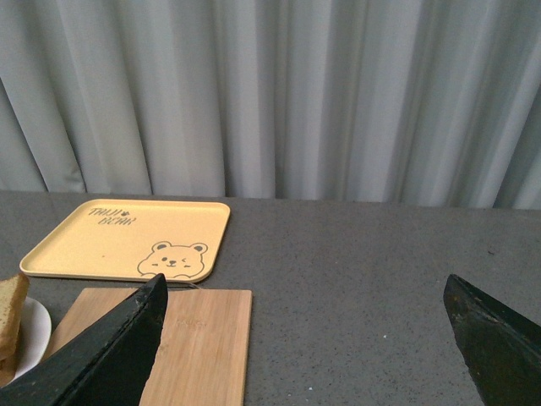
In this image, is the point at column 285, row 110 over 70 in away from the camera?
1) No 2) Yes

1

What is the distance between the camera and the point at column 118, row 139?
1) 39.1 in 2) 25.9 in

2

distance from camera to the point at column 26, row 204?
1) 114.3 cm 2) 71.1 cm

2

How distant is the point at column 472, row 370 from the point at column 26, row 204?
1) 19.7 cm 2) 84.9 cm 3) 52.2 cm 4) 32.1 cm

2

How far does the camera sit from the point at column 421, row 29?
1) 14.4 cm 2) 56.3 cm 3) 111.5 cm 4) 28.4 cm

2

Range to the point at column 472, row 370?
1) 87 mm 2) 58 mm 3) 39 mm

1

